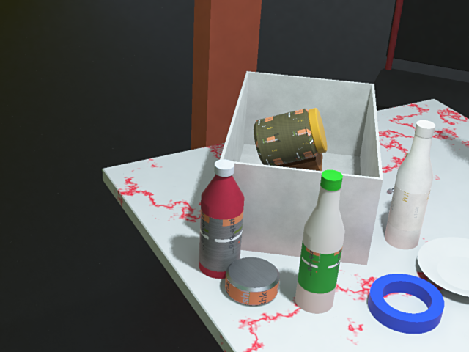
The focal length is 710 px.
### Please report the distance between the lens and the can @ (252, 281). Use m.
1.10

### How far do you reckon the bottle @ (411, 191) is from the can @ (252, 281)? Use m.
0.31

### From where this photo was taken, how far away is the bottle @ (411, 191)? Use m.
1.19

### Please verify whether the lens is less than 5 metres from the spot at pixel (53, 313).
Yep.

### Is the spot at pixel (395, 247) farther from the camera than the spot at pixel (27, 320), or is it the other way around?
spot at pixel (27, 320)

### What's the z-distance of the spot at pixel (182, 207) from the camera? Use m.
1.33

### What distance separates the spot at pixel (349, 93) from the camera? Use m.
1.46

